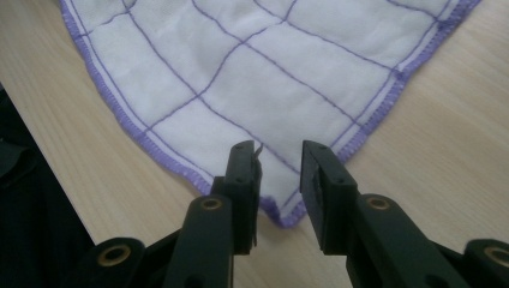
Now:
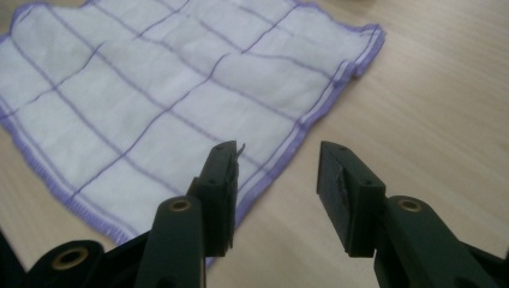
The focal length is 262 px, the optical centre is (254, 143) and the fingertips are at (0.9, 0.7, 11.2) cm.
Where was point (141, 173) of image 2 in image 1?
[218, 116]
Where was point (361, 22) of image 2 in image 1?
out of view
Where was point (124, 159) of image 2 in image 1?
[199, 99]
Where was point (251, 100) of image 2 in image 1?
[337, 46]
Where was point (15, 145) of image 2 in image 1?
[87, 70]
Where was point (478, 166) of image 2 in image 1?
out of view
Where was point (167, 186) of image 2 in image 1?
[248, 133]
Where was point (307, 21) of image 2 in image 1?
out of view
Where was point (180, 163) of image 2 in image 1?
[263, 108]
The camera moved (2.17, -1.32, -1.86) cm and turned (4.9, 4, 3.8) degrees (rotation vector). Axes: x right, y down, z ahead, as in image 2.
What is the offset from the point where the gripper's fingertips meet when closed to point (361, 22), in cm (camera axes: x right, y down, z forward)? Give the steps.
Match in image 1: out of view, so can't triangulate
Estimated depth: about 24.0 cm
Right of the camera: about 9.9 cm
Down from the camera: about -11.2 cm
From the fingertips = (right, down, depth) - fingertips = (9.9, -11.2, 24.0) - (0.9, 0.7, 11.2) = (9.0, -11.9, 12.8) cm
Between the fingers? no
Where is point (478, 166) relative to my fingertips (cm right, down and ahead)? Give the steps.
Match in image 1: out of view, so can't triangulate
Estimated depth: about 16.9 cm
Right of the camera: about 14.6 cm
Down from the camera: about 1.5 cm
From the fingertips = (right, down, depth) - fingertips = (14.6, 1.5, 16.9) - (0.9, 0.7, 11.2) = (13.7, 0.8, 5.7) cm
Between the fingers? no
